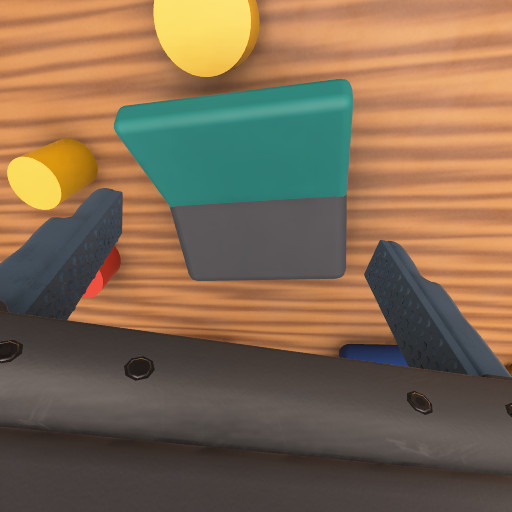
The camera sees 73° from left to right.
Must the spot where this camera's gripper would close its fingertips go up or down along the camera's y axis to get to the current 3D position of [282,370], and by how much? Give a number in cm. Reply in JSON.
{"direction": "down", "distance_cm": 3.0}

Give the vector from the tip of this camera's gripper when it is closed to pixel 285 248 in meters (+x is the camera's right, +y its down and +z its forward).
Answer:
(0.023, 0.003, 0.108)

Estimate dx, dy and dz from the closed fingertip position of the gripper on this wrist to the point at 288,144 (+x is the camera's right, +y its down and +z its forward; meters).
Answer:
(0.019, -0.053, 0.039)

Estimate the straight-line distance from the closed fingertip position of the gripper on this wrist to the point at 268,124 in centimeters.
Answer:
6.6

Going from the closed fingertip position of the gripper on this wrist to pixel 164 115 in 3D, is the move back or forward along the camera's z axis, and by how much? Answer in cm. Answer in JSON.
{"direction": "forward", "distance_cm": 3.2}

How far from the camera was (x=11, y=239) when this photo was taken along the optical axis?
1.145 ft

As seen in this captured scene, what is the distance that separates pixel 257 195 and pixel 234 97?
0.233 feet

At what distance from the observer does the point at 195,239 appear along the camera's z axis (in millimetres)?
268

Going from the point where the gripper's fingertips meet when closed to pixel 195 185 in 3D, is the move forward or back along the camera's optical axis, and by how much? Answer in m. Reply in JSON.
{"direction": "forward", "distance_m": 0.078}

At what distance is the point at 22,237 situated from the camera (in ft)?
1.133

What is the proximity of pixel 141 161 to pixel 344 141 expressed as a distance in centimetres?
12.0

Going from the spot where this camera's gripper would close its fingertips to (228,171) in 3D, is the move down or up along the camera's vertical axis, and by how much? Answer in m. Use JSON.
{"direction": "up", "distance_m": 0.044}

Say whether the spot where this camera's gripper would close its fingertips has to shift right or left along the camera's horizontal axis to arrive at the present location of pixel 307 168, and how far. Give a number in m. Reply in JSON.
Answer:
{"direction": "right", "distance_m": 0.032}

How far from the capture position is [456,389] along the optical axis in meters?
0.069

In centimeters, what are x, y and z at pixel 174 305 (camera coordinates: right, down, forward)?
(-8.5, 5.2, 36.5)

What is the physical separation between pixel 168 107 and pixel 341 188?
115mm

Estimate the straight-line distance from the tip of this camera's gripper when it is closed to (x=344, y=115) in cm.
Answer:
7.8

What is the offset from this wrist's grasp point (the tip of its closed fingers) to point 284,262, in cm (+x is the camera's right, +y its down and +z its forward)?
(2.3, 1.4, 11.5)

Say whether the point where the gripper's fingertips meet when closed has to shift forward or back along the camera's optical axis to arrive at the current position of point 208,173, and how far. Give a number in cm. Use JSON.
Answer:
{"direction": "forward", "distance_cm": 6.6}

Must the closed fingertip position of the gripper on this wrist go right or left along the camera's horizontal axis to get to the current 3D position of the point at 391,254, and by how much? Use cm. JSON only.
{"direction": "right", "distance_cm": 5.7}
